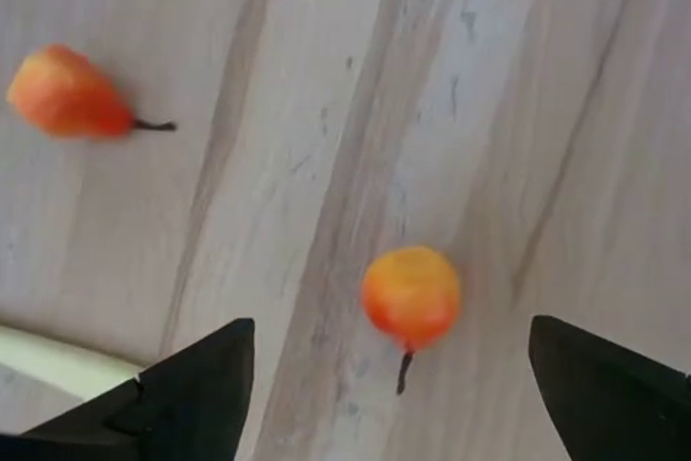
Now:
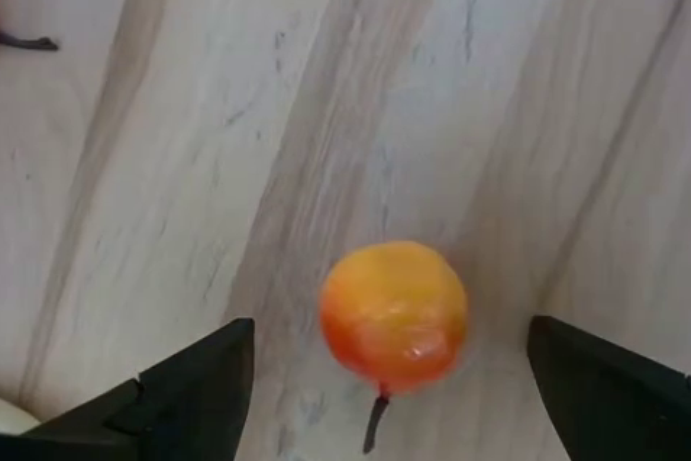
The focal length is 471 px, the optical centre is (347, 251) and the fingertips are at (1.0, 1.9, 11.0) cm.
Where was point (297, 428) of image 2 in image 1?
[350, 381]
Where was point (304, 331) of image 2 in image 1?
[352, 311]
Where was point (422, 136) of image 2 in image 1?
[426, 172]
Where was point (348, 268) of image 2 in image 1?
[380, 266]
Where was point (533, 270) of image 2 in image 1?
[509, 262]
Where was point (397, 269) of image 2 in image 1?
[414, 265]
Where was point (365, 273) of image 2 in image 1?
[392, 269]
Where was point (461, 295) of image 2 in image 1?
[457, 281]
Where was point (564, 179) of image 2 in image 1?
[526, 195]
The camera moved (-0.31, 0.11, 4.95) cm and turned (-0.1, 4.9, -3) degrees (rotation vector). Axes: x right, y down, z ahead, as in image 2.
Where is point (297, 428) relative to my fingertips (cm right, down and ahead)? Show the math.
Match in image 1: (350, 381)
Lens distortion: small
Corrected for the turn = (350, 381) rotated by (0.1, -4.9, 3) degrees = (303, 380)
Parallax in y = 380 - 428 = -48 px
Pixels from centre = 380 - 251 = 129 px
Depth = (focal length × move down - pixels from centre × move ahead) / parallax = (471 × 0.11 - 129 × 4.95) / (-48) = (51.81 - 638.55) / (-48) = -586.74 / (-48) = 12.2 cm
Right of the camera = (x - centre x) × depth / focal length = (297 - 347) × 12.2 / 471 = -1.3 cm
Down from the camera = (y - centre y) × depth / focal length = (428 - 251) × 12.2 / 471 = 4.6 cm
Offset = (right, down, depth) - fingertips = (-1.3, 4.6, 12.2) - (1.0, 1.9, 11.0) = (-2.3, 2.7, 1.2) cm
Between the fingers? no
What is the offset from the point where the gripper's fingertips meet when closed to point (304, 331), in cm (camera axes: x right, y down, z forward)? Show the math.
Match in image 1: (352, 311)
Lens distortion: small
Corrected for the turn = (352, 311) rotated by (0.1, -4.9, 3) degrees = (309, 309)
Parallax in y = 309 - 331 = -22 px
Pixels from centre = 309 - 251 = 58 px
Depth = (focal length × move down - pixels from centre × move ahead) / parallax = (471 × 0.11 - 58 × 4.95) / (-22) = (51.81 - 287.1) / (-22) = -235.29 / (-22) = 10.7 cm
Right of the camera = (x - centre x) × depth / focal length = (304 - 347) × 10.7 / 471 = -1.0 cm
Down from the camera = (y - centre y) × depth / focal length = (331 - 251) × 10.7 / 471 = 1.8 cm
Offset = (right, down, depth) - fingertips = (-1.0, 1.8, 10.7) - (1.0, 1.9, 11.0) = (-2.0, -0.1, -0.3) cm
Between the fingers? yes
